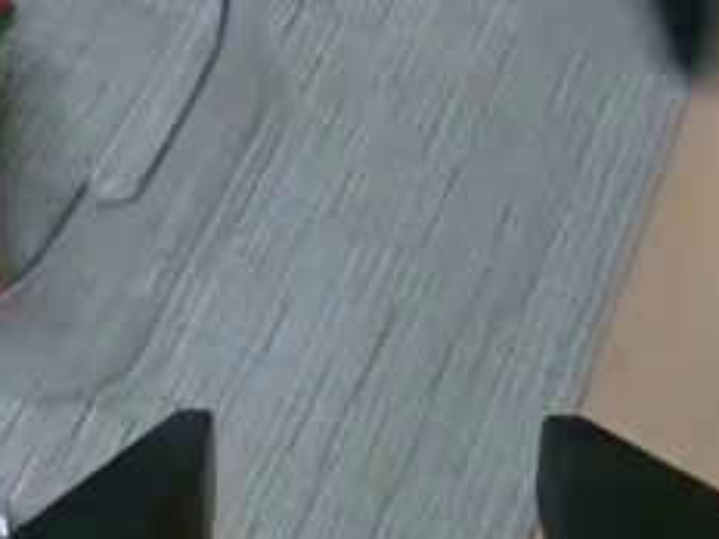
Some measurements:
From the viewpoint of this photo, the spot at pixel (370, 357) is 326 mm away.
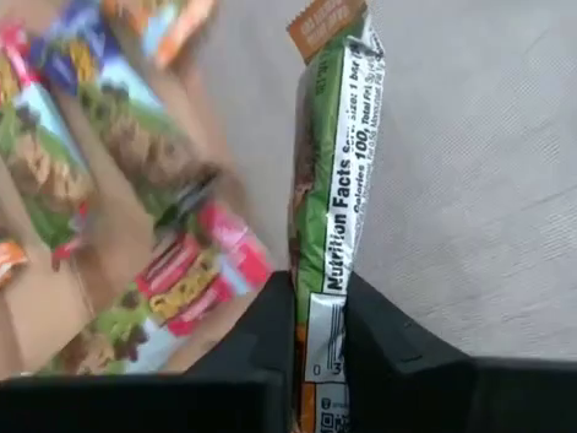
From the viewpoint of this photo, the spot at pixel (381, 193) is 152 mm away.
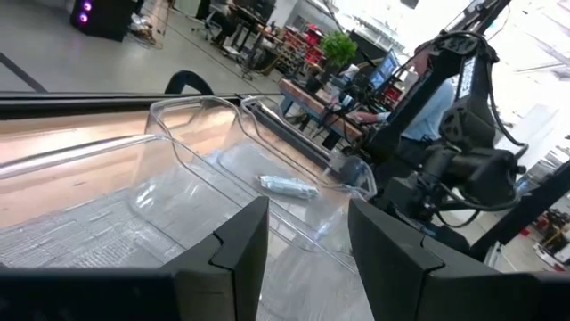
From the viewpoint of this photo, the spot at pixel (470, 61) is 519 mm away.
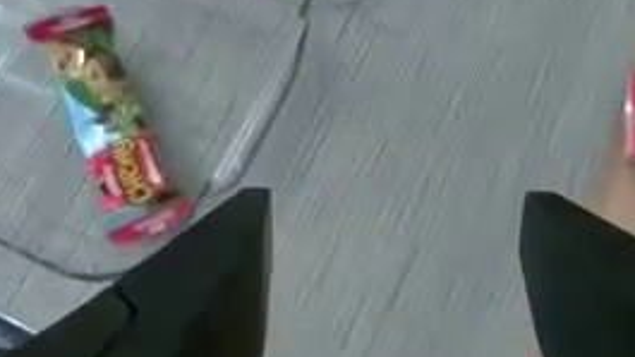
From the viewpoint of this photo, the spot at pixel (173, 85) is 404 mm away.
